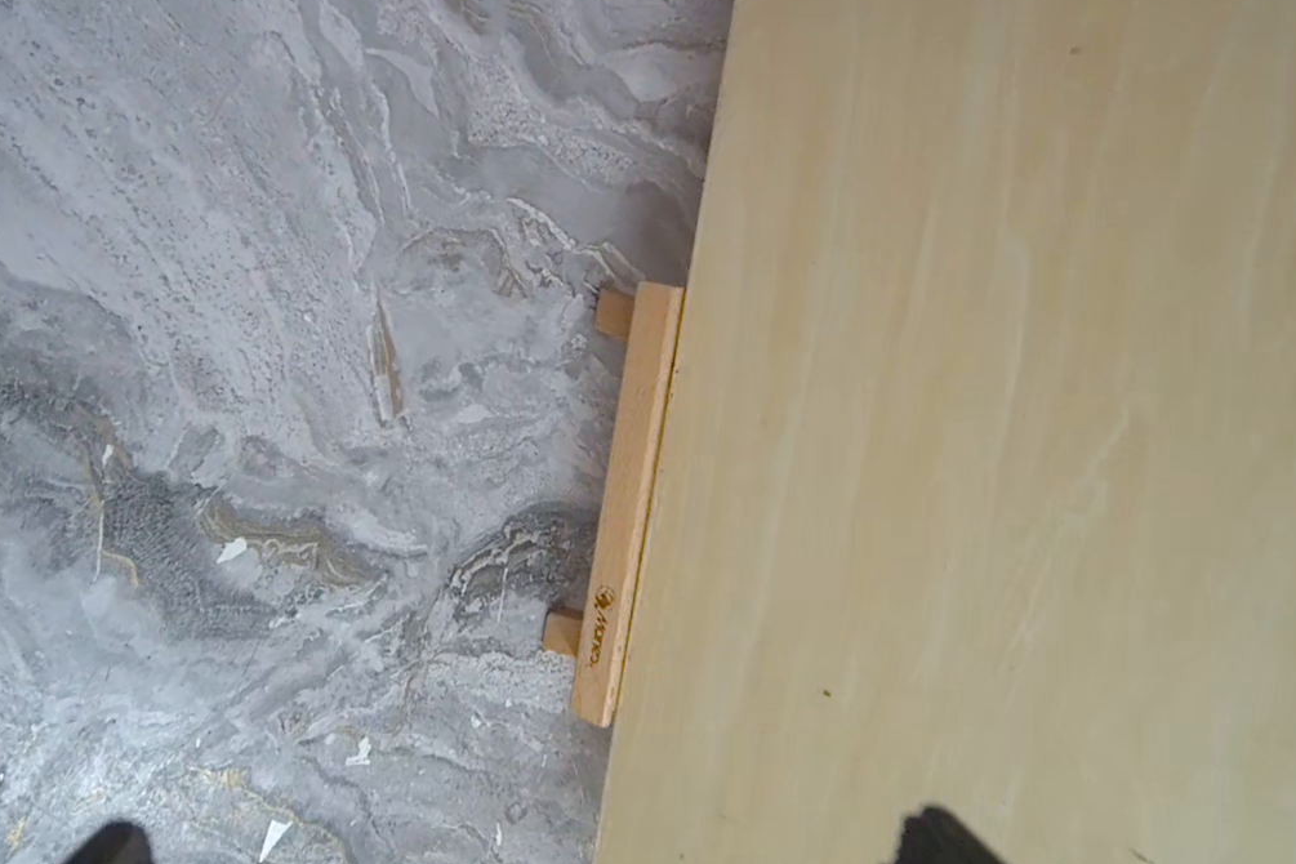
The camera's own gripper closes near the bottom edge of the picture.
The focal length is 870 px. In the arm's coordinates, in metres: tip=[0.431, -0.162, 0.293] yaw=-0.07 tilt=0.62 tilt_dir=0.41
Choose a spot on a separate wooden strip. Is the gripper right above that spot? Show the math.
Separate wooden strip: at (658, 301)
Spot straight below the gripper: (133, 374)
Gap right in the image ≈ 0.206 m
Gap up in the image ≈ 0.015 m
Image right, in the arm's axes = (cos(yaw), sin(yaw)) = (cos(-0.07), sin(-0.07)) = (0.998, -0.070)
Image up, in the arm's axes = (-sin(yaw), cos(yaw)) = (0.070, 0.998)
Move = gap right × image right + gap up × image up = 0.206 × (0.998, -0.070) + 0.015 × (0.070, 0.998) = (0.207, 0.001) m
New position = tip + move = (0.431, -0.162) + (0.207, 0.001) = (0.638, -0.161) m
Distance to move = √(0.207² + 0.001²) = 0.207 m
Lined up (within 0.02 m)? 0.207 ≥ 0.02, so no
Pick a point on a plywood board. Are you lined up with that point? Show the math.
Plywood board: at (1225, 333)
Spot straight below the gripper: (133, 374)
Gap right in the image ≈ 0.287 m
Gap up in the image ≈ 0.021 m
Image right, in the arm's axes = (cos(yaw), sin(yaw)) = (cos(-0.07), sin(-0.07)) = (0.998, -0.070)
Image up, in the arm's axes = (-sin(yaw), cos(yaw)) = (0.070, 0.998)
Move = gap right × image right + gap up × image up = 0.287 × (0.998, -0.070) + 0.021 × (0.070, 0.998) = (0.288, 0.001) m
New position = tip + move = (0.431, -0.162) + (0.288, 0.001) = (0.719, -0.161) m
Distance to move = √(0.288² + 0.001²) = 0.288 m
Lined up (within 0.02 m)? 0.288 ≥ 0.02, so no
